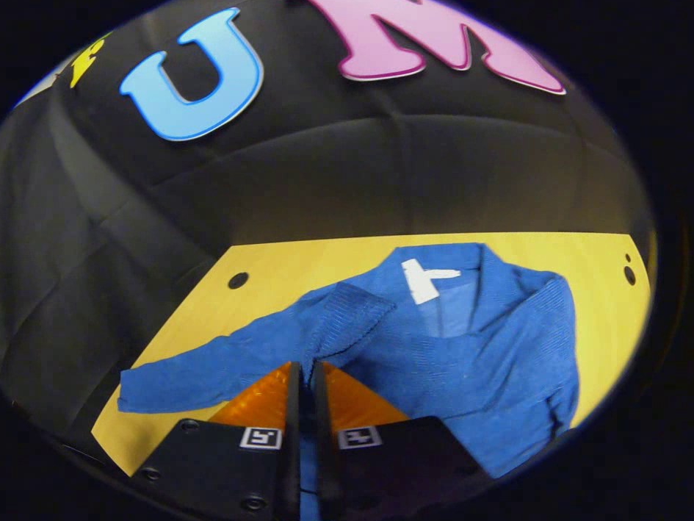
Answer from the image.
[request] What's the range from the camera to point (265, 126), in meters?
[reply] About 0.301 m.
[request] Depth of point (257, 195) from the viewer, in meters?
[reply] About 0.435 m.
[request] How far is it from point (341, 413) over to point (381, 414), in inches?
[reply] About 0.6 in.
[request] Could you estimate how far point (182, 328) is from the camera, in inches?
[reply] About 14.2 in.
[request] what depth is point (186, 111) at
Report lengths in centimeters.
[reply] About 25.9 cm.
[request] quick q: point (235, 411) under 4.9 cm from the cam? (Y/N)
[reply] N.
